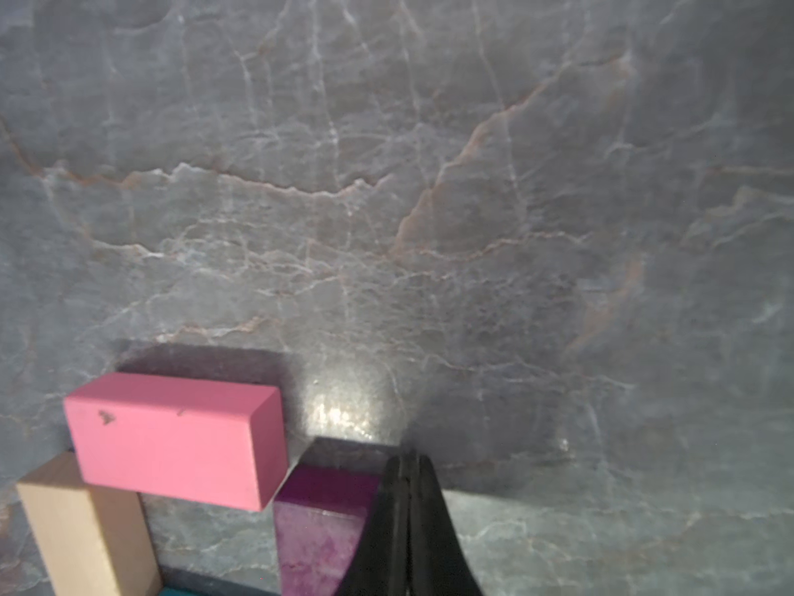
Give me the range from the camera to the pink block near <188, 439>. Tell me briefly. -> Close to 9.1 cm.
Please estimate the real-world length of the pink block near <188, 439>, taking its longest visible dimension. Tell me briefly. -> Estimated 6.3 cm.
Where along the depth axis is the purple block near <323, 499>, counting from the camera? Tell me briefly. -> Its depth is about 9.2 cm.
